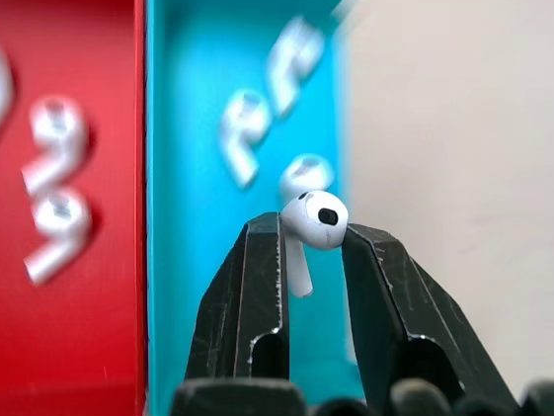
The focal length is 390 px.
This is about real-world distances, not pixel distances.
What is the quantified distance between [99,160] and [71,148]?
0.01 meters

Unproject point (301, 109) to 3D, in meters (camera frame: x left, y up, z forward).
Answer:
(-0.010, 0.041, 0.160)

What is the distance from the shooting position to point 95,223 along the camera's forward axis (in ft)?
0.47

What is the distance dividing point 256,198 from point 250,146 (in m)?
0.02

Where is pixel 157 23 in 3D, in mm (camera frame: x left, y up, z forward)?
(41, 63, 134)

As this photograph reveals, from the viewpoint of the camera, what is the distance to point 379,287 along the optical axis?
69mm

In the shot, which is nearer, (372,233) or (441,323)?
(441,323)

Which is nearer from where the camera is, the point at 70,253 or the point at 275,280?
the point at 275,280

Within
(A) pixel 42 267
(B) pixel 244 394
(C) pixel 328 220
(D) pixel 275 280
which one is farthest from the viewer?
(A) pixel 42 267

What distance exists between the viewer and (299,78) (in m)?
0.16

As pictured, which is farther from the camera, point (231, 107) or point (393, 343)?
point (231, 107)

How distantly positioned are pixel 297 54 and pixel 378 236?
3.88 inches

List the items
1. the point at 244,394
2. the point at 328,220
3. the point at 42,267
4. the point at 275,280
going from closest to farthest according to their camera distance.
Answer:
the point at 244,394 < the point at 275,280 < the point at 328,220 < the point at 42,267

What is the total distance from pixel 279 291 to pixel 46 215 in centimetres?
10.4

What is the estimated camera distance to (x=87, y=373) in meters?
0.14

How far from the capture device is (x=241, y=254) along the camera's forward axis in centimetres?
7.5

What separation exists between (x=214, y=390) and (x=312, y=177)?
11.3cm

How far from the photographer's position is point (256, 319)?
0.06 metres

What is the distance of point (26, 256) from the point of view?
5.37 inches

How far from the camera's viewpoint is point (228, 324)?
62 mm

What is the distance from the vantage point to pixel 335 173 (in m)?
0.16

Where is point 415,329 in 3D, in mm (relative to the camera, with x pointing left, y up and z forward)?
(-22, -19, 62)

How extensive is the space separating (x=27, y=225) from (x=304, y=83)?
0.12 m
